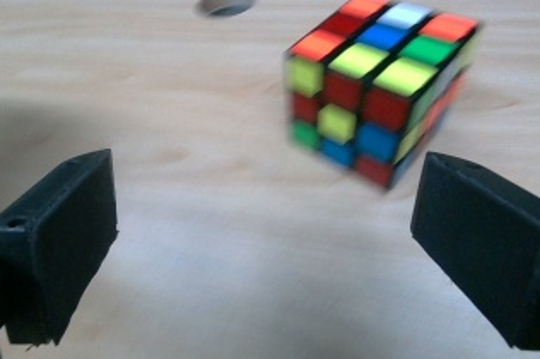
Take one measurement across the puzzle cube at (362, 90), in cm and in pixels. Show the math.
Actual size ≈ 7.5 cm
Edge pixels: (331, 157), (405, 1)
Size in the image = √((405 - 331)² + (157 - 1)²) = 173 px
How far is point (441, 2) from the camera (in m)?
0.26
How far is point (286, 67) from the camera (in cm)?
23.8
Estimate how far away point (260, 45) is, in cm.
25.9
